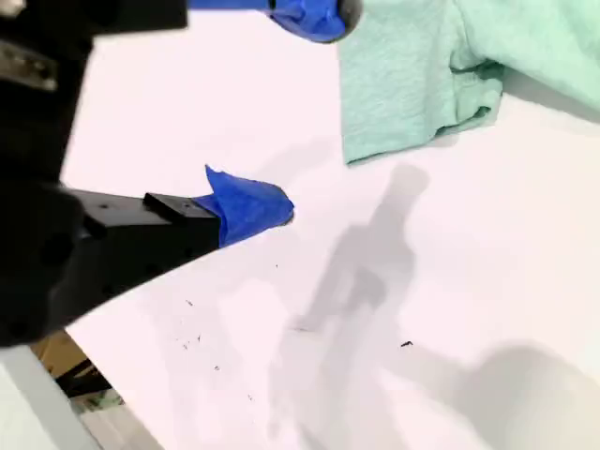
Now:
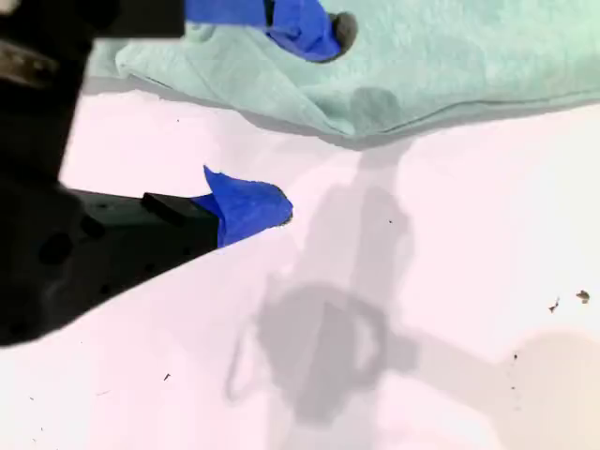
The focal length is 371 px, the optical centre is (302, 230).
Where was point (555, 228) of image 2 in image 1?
out of view
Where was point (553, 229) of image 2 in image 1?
out of view
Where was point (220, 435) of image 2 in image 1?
out of view
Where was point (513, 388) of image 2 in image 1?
out of view
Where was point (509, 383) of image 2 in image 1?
out of view
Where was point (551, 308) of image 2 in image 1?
out of view
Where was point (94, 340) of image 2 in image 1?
[285, 266]
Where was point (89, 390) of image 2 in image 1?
[273, 321]
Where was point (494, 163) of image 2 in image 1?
out of view
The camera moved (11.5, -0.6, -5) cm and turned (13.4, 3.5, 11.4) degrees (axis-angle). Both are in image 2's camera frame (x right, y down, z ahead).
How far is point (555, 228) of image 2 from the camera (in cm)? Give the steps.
Same point in image 1: out of view, so can't triangulate
Depth by eye ~ 9.3 cm
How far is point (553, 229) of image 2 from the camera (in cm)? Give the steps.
Same point in image 1: out of view, so can't triangulate
Depth by eye ~ 9.3 cm
